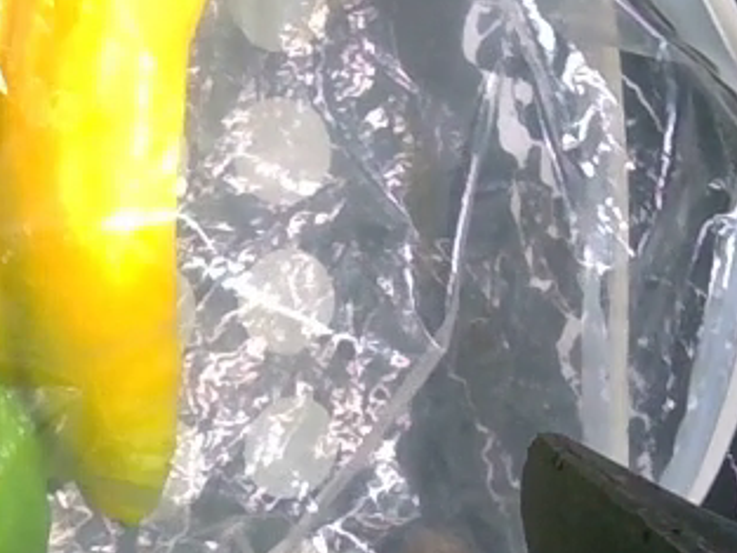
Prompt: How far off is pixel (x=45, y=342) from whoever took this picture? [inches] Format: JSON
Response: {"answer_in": 8}

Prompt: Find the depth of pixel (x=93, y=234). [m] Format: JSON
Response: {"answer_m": 0.19}

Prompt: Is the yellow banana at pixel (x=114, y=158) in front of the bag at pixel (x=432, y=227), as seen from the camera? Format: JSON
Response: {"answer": true}

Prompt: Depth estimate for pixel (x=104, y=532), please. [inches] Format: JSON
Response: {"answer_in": 10}

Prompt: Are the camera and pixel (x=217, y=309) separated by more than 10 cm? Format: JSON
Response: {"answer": true}

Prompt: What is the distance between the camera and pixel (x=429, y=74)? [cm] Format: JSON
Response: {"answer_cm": 30}

